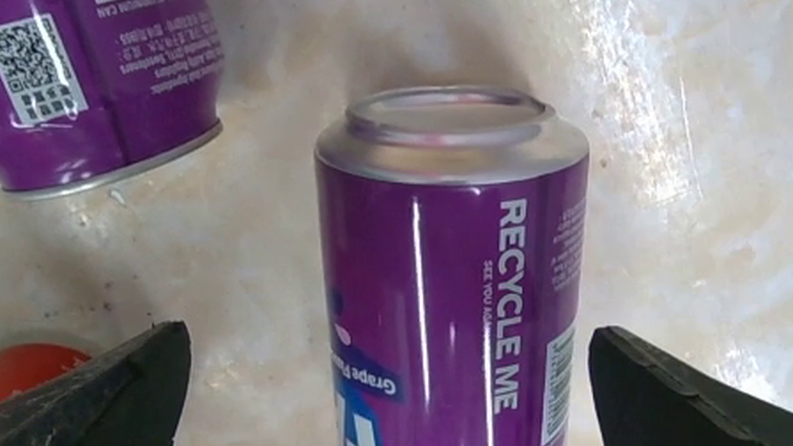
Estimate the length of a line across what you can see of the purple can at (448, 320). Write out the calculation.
Actual size ≈ 6.0 cm
Opposite edges: (328, 320), (576, 320)
Size in pixels = 576 − 328 = 248 px
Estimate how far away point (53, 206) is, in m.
0.213
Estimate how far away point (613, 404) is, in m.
0.135
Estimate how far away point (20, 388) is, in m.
0.202
